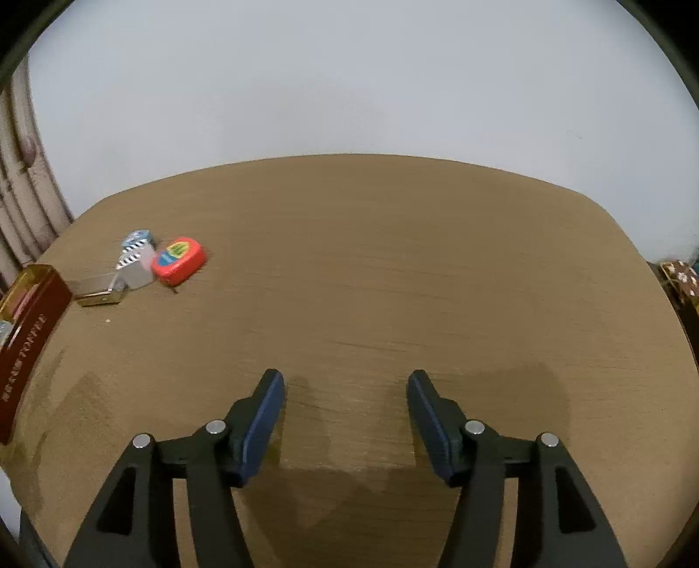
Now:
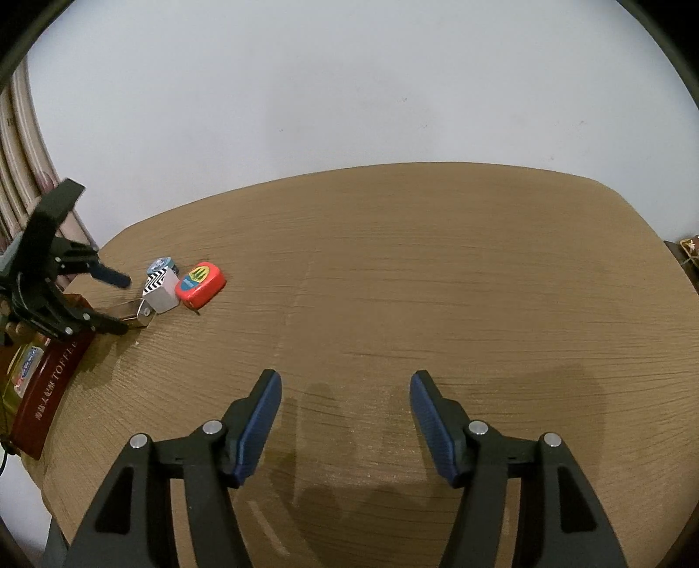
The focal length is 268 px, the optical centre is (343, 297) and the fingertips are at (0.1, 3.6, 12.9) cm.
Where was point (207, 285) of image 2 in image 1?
[186, 261]
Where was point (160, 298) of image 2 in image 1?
[135, 273]
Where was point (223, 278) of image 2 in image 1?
[204, 255]
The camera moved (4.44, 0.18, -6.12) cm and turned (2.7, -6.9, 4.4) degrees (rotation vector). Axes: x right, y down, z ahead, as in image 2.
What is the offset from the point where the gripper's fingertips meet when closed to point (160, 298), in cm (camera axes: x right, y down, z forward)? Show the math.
In image 1: (135, 273)
Lens distortion: too large to triangulate
Depth ≈ 23.1 cm
Right of the camera ≈ -19.1 cm
Down from the camera ≈ 0.1 cm
Offset = (right, down, depth) - fingertips = (-19.1, 0.1, 23.1) - (0.1, 3.6, 12.9) = (-19.2, -3.5, 10.2) cm
Between the fingers? no
